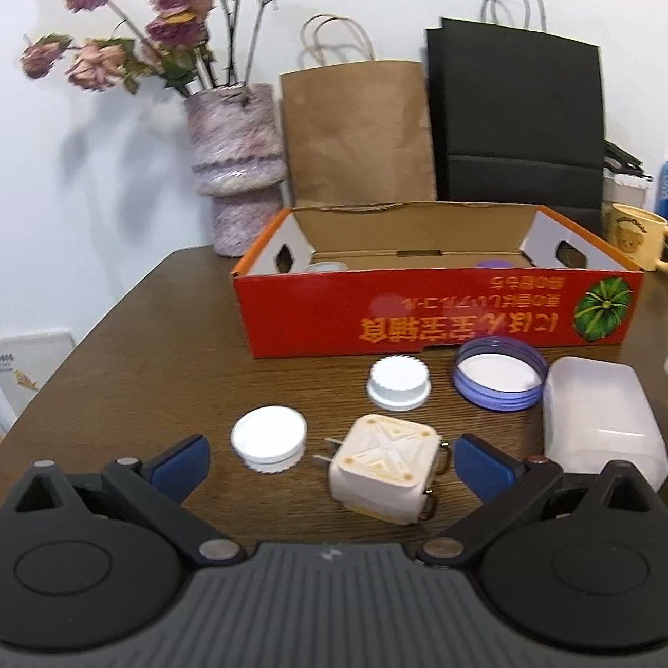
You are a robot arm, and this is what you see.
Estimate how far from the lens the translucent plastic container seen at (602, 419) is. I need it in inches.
The depth is 6.0 in.
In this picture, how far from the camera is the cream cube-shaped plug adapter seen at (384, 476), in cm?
Close to 15.5 cm.
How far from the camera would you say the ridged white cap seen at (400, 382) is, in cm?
I'd estimate 23.6 cm.
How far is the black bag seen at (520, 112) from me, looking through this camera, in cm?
Depth: 39.8 cm.
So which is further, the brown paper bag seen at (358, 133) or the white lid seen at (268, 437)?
The farther one is the brown paper bag.
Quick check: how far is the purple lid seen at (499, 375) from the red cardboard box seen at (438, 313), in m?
~0.062 m
